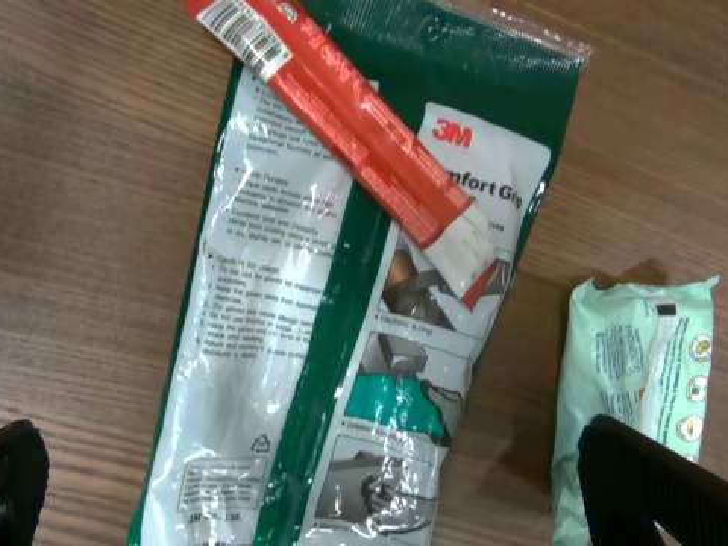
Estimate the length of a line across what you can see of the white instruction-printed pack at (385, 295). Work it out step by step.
True size ≈ 12.4 cm
Endpoints: (196, 253), (494, 319)
Apparent size = √((494 − 196)² + (319 − 253)²) = 305 px
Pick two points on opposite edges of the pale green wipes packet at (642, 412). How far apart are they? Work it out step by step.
True size ≈ 6.8 cm
Endpoints: (557, 404), (703, 418)
Apparent size = √((703 − 557)² + (418 − 404)²) = 147 px
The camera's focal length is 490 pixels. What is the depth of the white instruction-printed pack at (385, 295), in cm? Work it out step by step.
Distance from the camera = focal length × true size / apparent size = 490 × 12.4 / 305 = 19.9 cm
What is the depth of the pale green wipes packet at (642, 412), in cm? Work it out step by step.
Distance from the camera = focal length × true size / apparent size = 490 × 6.8 / 147 = 22.7 cm
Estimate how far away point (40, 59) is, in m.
0.178
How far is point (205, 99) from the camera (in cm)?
18.9
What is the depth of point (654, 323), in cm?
20.8
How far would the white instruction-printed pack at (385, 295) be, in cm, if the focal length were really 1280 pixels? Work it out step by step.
Distance from the camera = focal length × true size / apparent size = 1280 × 12.4 / 305 = 52.0 cm
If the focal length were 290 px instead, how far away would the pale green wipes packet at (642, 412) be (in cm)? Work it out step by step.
Distance from the camera = focal length × true size / apparent size = 290 × 6.8 / 147 = 13.4 cm
